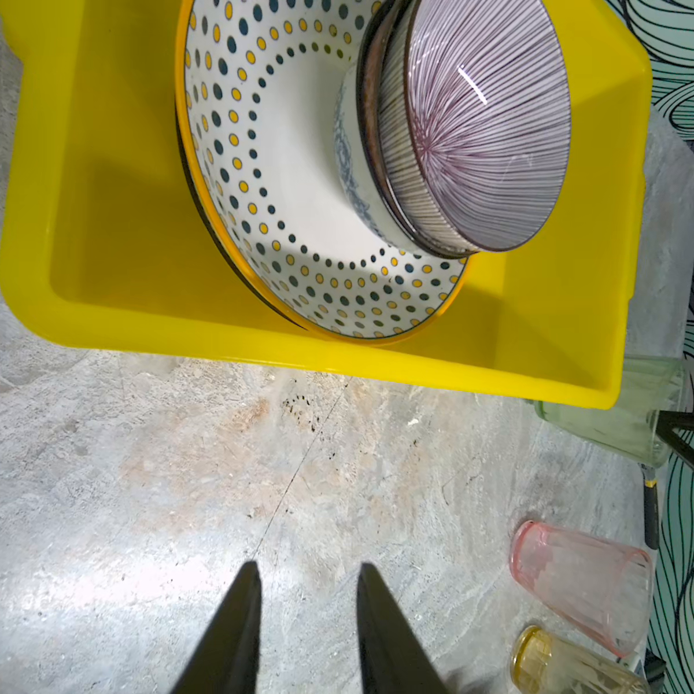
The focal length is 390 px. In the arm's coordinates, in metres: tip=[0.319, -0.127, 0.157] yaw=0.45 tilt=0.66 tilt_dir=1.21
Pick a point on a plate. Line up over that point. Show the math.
Plate: at (266, 56)
Where the gripper would land: (174, 444)
Error right in the image ≈ 0.039 m
Error up in the image ≈ 0.194 m
Image right, in the arm's axes = (cos(yaw), sin(yaw)) = (cos(0.45), sin(0.45)) = (0.900, 0.435)
Image up, in the arm's axes = (-sin(yaw), cos(yaw)) = (-0.435, 0.900)
Move = error right * image right + error up * image up = 0.039 * (0.900, 0.435) + 0.194 * (-0.435, 0.900) = (-0.049, 0.192) m
Target = tip + move = (0.319, -0.127) + (-0.049, 0.192) = (0.270, 0.065) m
Length of the move = sqrt((-0.049)^2 + 0.192^2) = 0.198 m
Lined up before the move (within 0.02 m)? 0.198 >= 0.02, so no
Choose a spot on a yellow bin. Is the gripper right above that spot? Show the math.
Yellow bin: at (529, 350)
Where the gripper would land: (174, 444)
Error right in the image ≈ 0.284 m
Error up in the image ≈ 0.048 m
Image right, in the arm's axes = (cos(yaw), sin(yaw)) = (cos(0.45), sin(0.45)) = (0.900, 0.435)
Image up, in the arm's axes = (-sin(yaw), cos(yaw)) = (-0.435, 0.900)
Move = error right * image right + error up * image up = 0.284 * (0.900, 0.435) + 0.048 * (-0.435, 0.900) = (0.235, 0.167) m
Target = tip + move = (0.319, -0.127) + (0.235, 0.167) = (0.554, 0.040) m
Length of the move = sqrt(0.235^2 + 0.167^2) = 0.288 m
Lined up (within 0.02 m)? 0.288 >= 0.02, so no
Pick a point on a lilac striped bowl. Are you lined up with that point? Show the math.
Lilac striped bowl: at (475, 90)
Where the gripper would land: (174, 444)
Error right in the image ≈ 0.136 m
Error up in the image ≈ 0.179 m
Image right, in the arm's axes = (cos(yaw), sin(yaw)) = (cos(0.45), sin(0.45)) = (0.900, 0.435)
Image up, in the arm's axes = (-sin(yaw), cos(yaw)) = (-0.435, 0.900)
Move = error right * image right + error up * image up = 0.136 * (0.900, 0.435) + 0.179 * (-0.435, 0.900) = (0.045, 0.220) m
Target = tip + move = (0.319, -0.127) + (0.045, 0.220) = (0.364, 0.093) m
Length of the move = sqrt(0.045^2 + 0.220^2) = 0.225 m
Lined up (within 0.02 m)? 0.225 >= 0.02, so no
